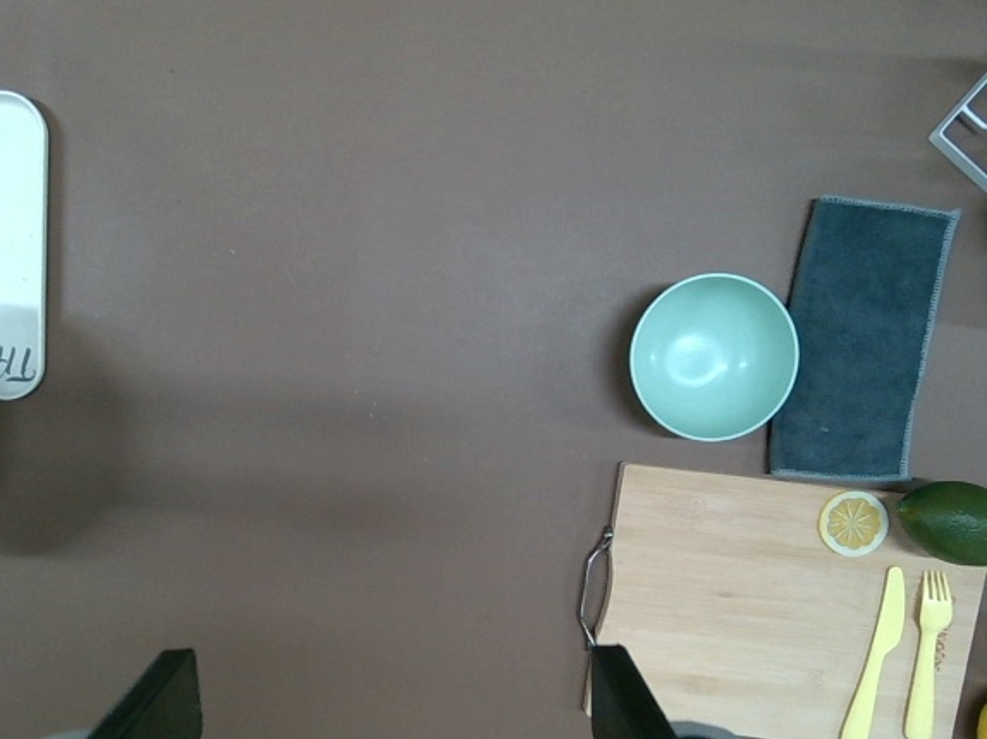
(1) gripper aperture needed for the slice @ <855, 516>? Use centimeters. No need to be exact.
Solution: 6 cm.
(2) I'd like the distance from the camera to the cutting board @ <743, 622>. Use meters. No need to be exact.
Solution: 0.59 m.
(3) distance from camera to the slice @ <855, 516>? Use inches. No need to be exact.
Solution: 23 in.
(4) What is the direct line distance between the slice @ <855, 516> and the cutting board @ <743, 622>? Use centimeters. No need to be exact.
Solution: 13 cm.
